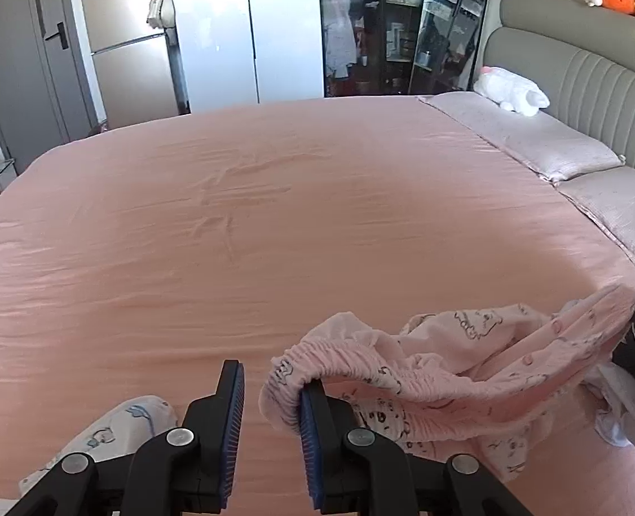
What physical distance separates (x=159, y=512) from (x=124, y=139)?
1172 millimetres

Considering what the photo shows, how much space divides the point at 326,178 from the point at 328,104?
0.583m

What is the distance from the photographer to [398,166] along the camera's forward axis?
75.0 centimetres

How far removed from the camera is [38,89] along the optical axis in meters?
1.707

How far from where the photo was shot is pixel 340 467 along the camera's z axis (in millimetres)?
72

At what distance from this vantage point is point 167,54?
158.6 centimetres

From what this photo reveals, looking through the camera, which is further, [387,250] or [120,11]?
[120,11]

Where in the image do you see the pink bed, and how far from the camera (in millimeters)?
[245,233], 546 millimeters

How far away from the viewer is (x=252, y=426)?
30.2 cm

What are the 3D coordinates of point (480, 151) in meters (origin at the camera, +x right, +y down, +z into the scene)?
(0.458, -0.295, 0.864)

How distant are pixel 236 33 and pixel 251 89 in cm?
35.1

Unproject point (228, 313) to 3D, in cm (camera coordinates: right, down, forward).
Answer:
(-10.9, 6.8, 41.7)

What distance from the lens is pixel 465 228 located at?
0.574 m

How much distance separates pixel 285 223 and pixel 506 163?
2.148 ft

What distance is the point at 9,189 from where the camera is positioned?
29.82 inches

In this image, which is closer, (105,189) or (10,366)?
(10,366)

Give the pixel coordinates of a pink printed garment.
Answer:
[459, 362]

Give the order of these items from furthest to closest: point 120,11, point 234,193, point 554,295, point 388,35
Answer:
1. point 388,35
2. point 120,11
3. point 234,193
4. point 554,295

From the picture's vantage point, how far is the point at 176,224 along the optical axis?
0.567 metres
